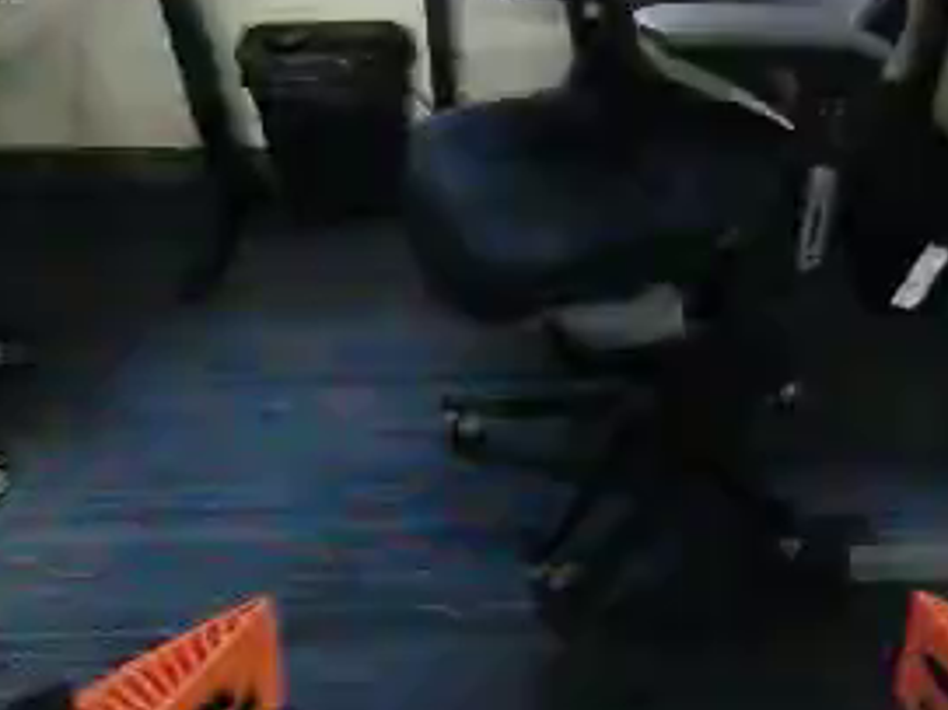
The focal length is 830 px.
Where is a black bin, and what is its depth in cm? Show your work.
Location: (327, 82)
Opposite edges: (327, 22), (327, 218)
Span in the image = 218 - 22 = 196 px
Physical span ≈ 42.8 cm
Distance from the camera = focal length × physical span / span in the image = 830 × 42.8 / 196 = 181.2 cm
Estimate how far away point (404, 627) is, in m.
1.147
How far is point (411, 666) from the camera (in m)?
1.101
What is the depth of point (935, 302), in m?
1.713
